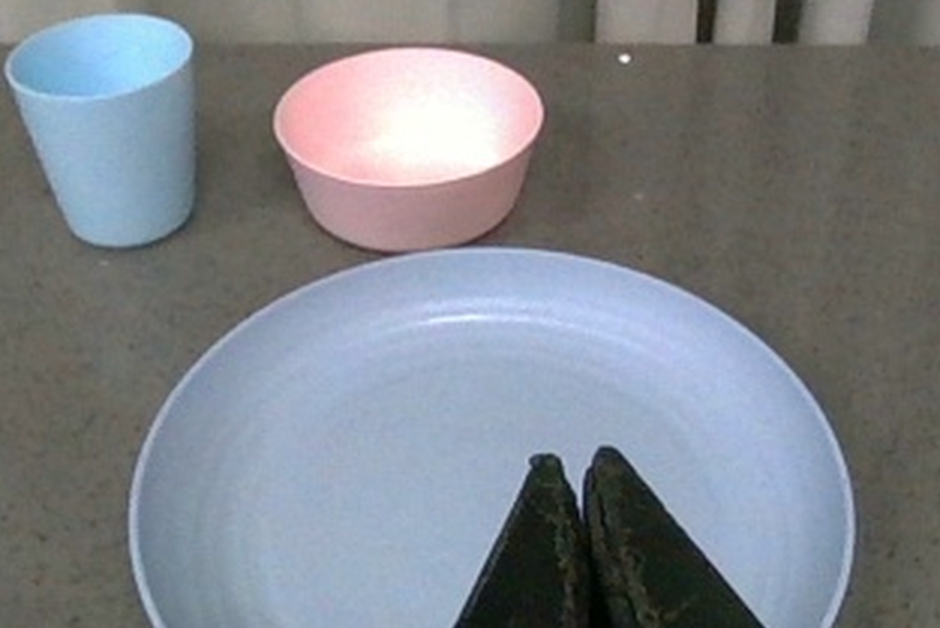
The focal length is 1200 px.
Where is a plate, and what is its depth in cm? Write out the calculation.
Pixel: (328, 479)
Endpoints: (138, 588), (812, 400)
Apparent size = √((812 − 138)² + (588 − 400)²) = 700 px
True size ≈ 22.3 cm
Depth = focal length × true size / apparent size = 1200 × 22.3 / 700 = 38.2 cm
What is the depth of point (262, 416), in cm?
41.9
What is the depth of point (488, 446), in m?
0.418
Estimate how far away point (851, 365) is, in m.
0.467
